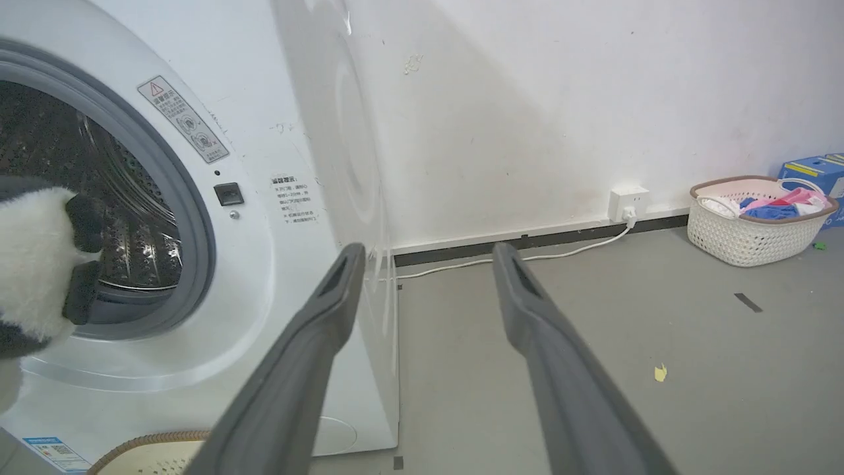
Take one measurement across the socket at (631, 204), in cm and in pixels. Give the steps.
Physical size ≈ 11.6 cm
Endpoints: (609, 204), (649, 204)
Apparent size = 649 − 609 = 40 px
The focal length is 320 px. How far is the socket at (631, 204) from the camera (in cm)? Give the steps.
Distance = focal length × physical size ÷ apparent size = 320 × 11.6 ÷ 40 = 92.8 cm
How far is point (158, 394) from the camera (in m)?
0.442
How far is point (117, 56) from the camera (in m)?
0.260
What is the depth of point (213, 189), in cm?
32.0
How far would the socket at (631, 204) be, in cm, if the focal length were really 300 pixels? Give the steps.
Distance = focal length × physical size ÷ apparent size = 300 × 11.6 ÷ 40 = 87.0 cm
